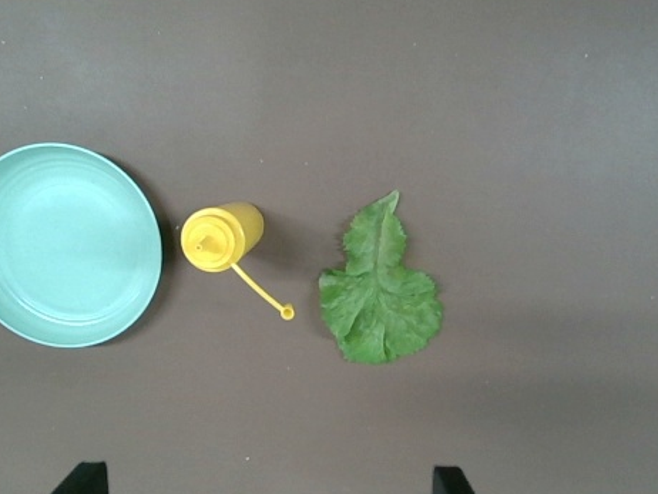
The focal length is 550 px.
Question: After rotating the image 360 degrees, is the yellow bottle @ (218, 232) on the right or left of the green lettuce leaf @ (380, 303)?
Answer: Left

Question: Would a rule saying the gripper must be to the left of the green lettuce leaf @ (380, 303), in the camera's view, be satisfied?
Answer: Yes

